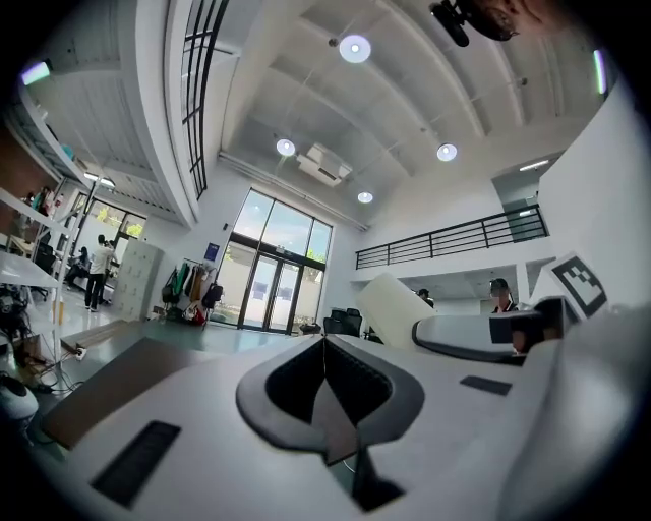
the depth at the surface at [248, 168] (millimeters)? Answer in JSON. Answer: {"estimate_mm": 4040}
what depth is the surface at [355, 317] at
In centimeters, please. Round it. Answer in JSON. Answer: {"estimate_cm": 315}
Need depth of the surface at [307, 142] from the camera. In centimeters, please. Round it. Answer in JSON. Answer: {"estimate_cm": 426}
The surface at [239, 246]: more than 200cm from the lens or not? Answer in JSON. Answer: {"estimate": true}
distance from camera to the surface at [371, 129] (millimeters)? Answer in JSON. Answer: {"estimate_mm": 3704}
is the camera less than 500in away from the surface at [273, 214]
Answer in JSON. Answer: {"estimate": true}
